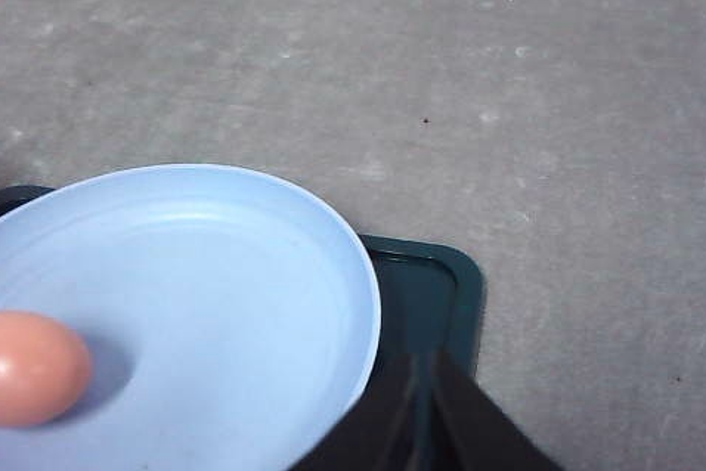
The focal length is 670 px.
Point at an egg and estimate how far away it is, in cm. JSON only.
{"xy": [15, 366], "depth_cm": 24.2}
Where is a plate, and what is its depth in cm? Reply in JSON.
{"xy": [219, 293], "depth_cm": 30.8}
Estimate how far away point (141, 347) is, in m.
0.288
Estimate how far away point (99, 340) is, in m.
0.289
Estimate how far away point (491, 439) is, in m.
0.088
